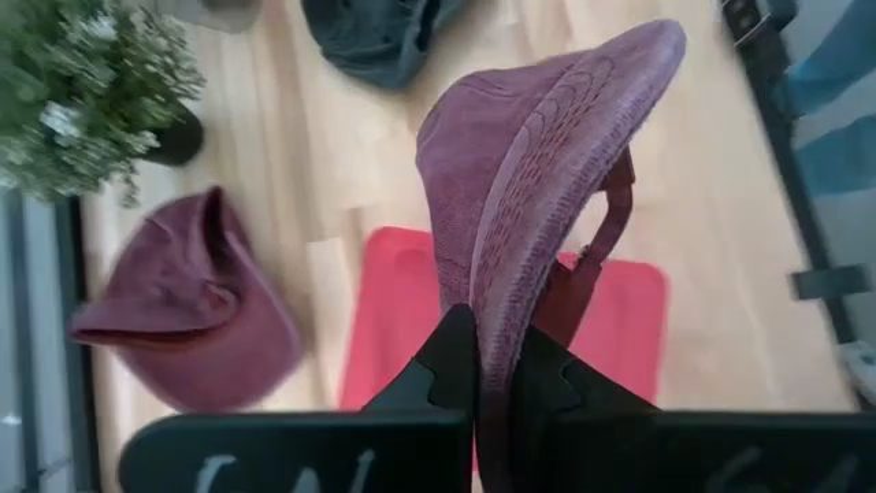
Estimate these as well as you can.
> I'm curious how wide the maroon hat at <189, 315> is.
0.220 m
> Of the brim at <214, 377> and the potted plant at <101, 77>, which sits deeper in the scene?
The brim
